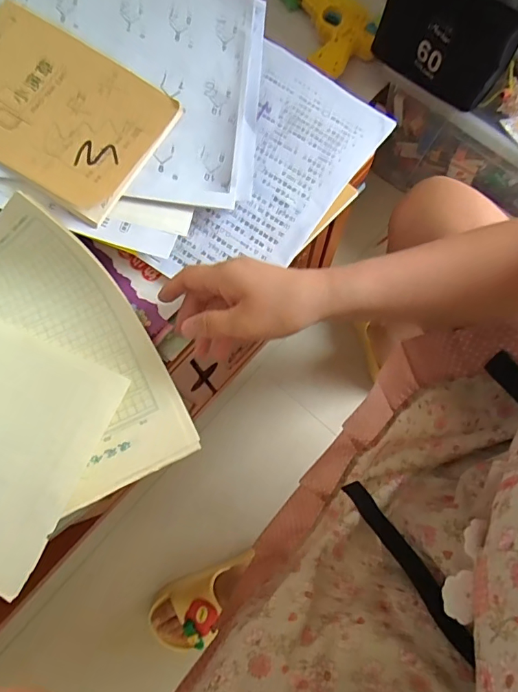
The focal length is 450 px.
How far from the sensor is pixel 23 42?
396 millimetres

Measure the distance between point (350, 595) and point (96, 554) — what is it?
22.72 inches

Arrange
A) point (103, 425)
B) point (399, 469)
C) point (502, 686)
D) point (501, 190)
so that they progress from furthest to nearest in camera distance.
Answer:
point (501, 190) > point (399, 469) > point (103, 425) > point (502, 686)

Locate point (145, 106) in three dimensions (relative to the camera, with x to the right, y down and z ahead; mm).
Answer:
(-97, -206, 393)

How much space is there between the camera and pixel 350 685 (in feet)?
1.16

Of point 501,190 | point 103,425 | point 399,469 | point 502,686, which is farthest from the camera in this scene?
point 501,190

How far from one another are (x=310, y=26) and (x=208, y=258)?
64.2cm

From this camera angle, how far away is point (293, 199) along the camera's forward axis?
433 mm

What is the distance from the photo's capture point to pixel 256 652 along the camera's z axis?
370 millimetres

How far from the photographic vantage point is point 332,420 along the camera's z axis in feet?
2.77

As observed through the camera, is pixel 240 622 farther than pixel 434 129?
No

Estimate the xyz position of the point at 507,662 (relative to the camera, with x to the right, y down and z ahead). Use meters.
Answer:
(0.141, 0.179, 0.250)

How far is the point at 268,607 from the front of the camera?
15.67 inches

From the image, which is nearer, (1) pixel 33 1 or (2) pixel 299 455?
(1) pixel 33 1

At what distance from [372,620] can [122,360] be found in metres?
0.31

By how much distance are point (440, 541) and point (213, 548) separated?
54.5 centimetres

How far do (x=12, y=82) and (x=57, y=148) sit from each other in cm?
7.3

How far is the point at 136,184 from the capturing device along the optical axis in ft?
1.29

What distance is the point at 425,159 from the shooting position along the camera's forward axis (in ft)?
2.70

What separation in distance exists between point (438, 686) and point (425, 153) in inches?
32.58

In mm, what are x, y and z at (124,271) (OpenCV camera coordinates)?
(-124, -70, 430)

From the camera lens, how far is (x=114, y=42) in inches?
15.73

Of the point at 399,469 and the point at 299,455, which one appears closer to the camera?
the point at 399,469
